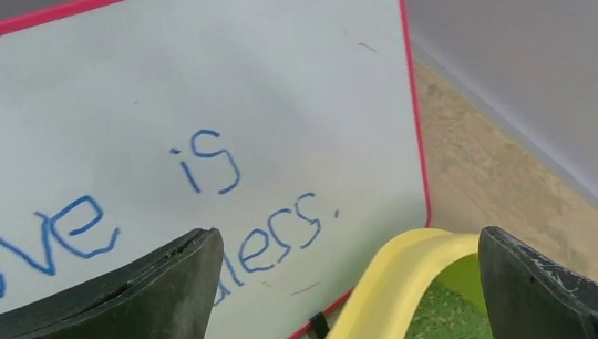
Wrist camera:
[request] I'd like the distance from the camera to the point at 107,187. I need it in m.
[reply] approximately 0.291 m
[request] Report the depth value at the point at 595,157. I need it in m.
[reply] approximately 0.568 m
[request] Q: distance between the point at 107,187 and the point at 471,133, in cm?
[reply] approximately 44.8 cm
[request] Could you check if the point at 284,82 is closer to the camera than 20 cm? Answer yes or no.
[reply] no
